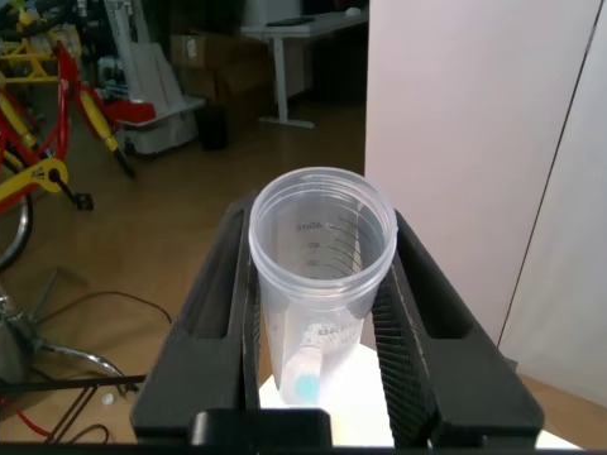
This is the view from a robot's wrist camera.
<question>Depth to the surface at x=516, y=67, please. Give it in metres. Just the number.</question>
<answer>0.83</answer>
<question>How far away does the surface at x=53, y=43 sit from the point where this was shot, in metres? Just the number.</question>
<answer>2.22</answer>
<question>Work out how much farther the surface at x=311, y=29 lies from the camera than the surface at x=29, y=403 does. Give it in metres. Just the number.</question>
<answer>1.94</answer>
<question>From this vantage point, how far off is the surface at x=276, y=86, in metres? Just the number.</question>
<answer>3.52</answer>
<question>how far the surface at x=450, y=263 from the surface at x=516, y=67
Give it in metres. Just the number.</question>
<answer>0.50</answer>
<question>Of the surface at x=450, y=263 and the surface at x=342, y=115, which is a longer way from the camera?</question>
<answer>surface at x=342, y=115</answer>
